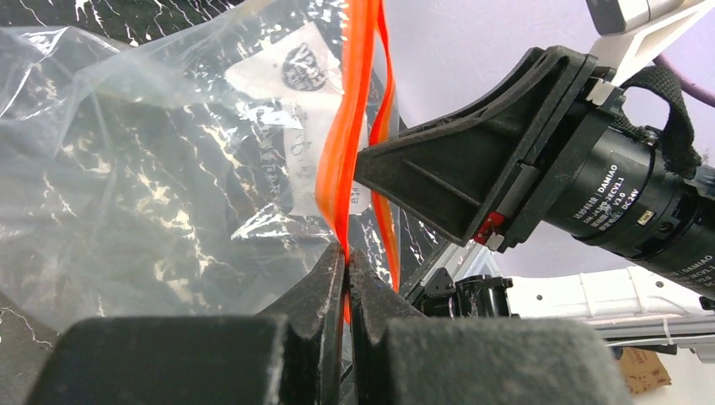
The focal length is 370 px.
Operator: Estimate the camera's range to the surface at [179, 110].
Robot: 0.405 metres.
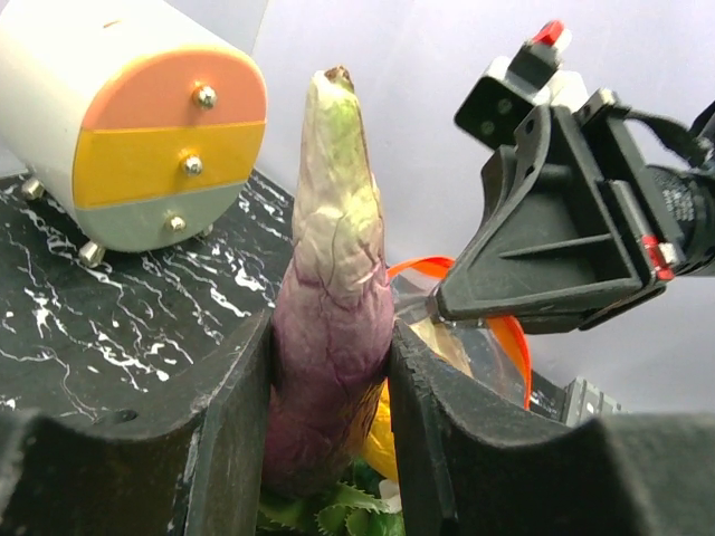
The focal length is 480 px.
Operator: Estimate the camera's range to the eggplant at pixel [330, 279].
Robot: 0.107 metres.
